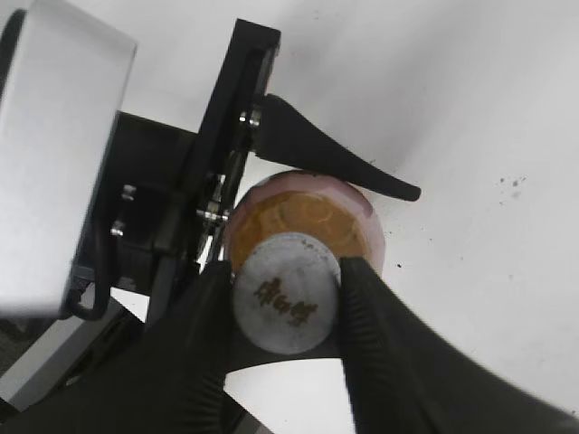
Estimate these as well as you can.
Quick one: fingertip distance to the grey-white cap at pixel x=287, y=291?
1.1 cm

